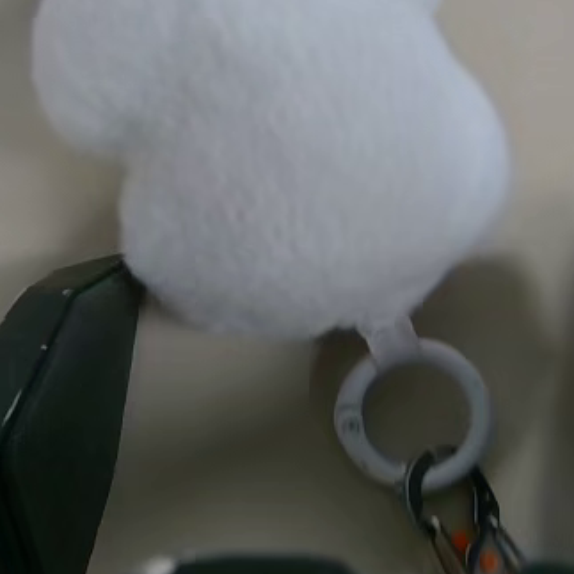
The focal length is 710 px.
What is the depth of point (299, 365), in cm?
10.9
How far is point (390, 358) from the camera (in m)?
0.100
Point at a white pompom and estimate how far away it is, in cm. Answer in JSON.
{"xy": [276, 82], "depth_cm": 7.8}
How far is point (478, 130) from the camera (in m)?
0.087
